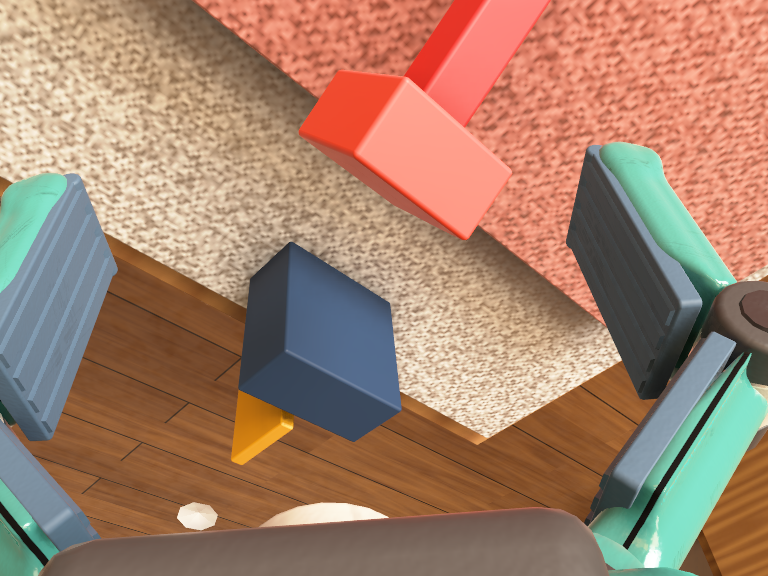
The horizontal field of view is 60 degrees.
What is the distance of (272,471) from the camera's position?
2029 mm

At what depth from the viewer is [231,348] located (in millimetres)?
1623

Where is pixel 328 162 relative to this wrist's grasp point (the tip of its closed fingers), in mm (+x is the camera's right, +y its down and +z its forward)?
(-23, -56, 248)

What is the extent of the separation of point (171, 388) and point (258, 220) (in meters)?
1.422

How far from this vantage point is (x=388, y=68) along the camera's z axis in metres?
0.309

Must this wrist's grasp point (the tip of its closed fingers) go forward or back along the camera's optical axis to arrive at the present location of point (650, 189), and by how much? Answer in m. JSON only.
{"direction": "back", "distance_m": 0.019}

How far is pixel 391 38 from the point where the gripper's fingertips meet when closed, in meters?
0.191

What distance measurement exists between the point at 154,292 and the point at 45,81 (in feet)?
3.913

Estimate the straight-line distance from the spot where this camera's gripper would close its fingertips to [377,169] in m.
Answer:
0.076

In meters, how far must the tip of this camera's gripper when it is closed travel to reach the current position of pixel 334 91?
0.122

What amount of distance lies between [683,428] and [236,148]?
0.329 m

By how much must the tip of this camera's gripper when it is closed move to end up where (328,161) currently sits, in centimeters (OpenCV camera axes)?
(-2.3, -5.7, 24.7)

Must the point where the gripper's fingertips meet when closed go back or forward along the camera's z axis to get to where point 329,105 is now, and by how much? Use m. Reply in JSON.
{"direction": "forward", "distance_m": 0.105}

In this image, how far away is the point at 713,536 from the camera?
185.2 cm

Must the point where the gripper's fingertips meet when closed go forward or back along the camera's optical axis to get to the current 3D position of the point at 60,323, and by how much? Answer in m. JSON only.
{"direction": "back", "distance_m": 0.021}

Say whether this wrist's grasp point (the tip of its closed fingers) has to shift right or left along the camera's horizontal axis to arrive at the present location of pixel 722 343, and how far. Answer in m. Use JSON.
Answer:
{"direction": "right", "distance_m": 0.056}

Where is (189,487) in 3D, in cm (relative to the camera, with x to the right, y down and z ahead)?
(-60.6, 62.2, 205.9)

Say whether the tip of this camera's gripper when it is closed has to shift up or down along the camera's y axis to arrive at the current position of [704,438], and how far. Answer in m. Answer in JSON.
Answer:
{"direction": "down", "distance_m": 0.036}

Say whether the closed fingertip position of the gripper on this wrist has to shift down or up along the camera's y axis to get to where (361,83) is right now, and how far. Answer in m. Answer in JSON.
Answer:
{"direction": "up", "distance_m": 0.053}

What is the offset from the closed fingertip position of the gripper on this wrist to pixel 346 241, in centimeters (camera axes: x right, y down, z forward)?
(-1.5, -1.3, 29.0)
